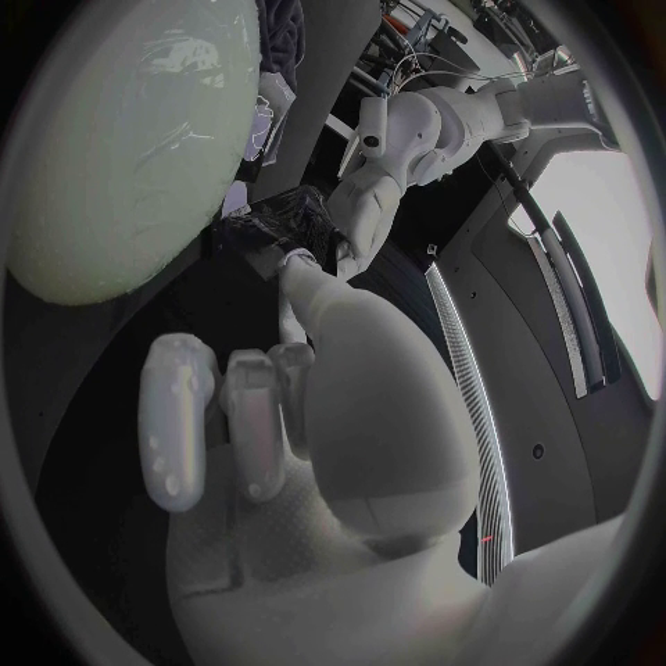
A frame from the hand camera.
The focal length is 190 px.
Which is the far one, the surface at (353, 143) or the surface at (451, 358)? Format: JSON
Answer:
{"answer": "surface at (451, 358)"}
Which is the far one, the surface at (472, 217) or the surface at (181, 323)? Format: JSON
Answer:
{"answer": "surface at (472, 217)"}
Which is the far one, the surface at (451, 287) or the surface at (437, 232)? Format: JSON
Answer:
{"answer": "surface at (437, 232)"}
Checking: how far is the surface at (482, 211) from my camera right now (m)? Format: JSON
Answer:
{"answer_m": 1.79}
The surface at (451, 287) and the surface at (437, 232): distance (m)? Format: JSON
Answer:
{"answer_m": 0.81}
